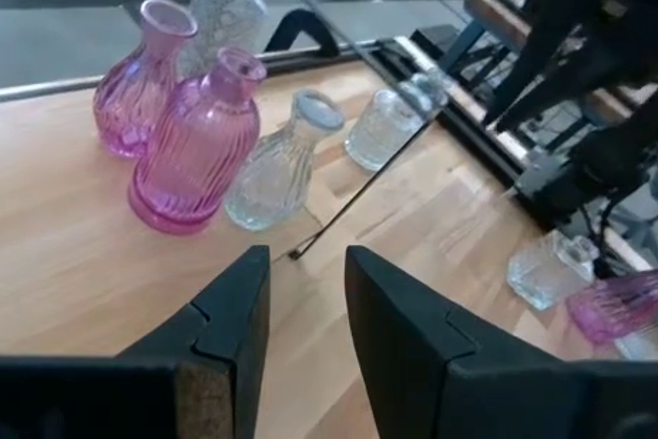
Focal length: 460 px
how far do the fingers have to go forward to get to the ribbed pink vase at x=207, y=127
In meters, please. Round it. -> ~0.18 metres.
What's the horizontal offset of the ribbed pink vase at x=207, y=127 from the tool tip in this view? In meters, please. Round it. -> Left by 0.05 metres.
